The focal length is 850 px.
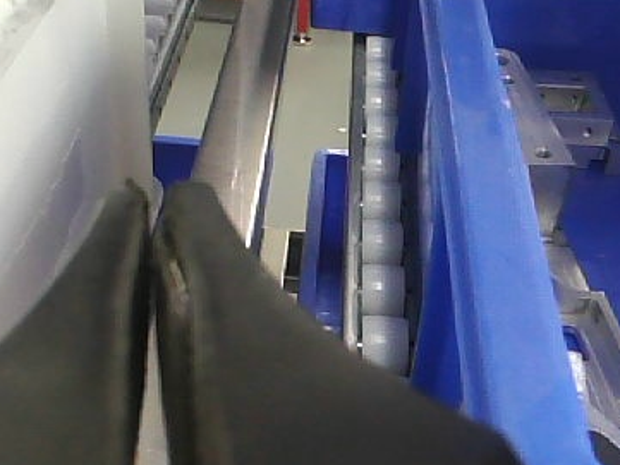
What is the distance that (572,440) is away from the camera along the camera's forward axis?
0.458 feet

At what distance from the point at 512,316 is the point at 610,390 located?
234 mm

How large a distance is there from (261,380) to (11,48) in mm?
168

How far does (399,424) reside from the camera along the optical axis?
6.3 cm

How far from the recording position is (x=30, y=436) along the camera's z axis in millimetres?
64

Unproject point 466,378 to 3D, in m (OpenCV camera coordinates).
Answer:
(0.028, 0.027, 0.157)

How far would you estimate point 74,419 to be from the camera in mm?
67

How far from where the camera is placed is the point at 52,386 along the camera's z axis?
0.238 feet

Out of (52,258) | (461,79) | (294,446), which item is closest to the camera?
(294,446)

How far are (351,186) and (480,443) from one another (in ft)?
1.350

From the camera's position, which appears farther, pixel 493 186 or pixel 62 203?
pixel 62 203

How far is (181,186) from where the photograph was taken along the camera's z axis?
11.8cm

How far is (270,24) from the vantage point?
0.587 m

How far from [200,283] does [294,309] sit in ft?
0.036

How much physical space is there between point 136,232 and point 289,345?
0.037 meters

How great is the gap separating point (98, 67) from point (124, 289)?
256 mm

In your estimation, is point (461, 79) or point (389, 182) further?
point (389, 182)

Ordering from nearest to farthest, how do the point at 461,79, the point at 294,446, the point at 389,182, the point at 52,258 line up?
the point at 294,446 → the point at 461,79 → the point at 52,258 → the point at 389,182

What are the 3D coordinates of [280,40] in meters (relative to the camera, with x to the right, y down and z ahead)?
(-0.020, -0.133, 0.581)

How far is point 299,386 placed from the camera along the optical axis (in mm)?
70

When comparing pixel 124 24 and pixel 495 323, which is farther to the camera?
pixel 124 24

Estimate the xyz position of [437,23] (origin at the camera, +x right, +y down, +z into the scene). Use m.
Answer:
(0.038, -0.063, 0.256)

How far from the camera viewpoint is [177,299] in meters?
0.092
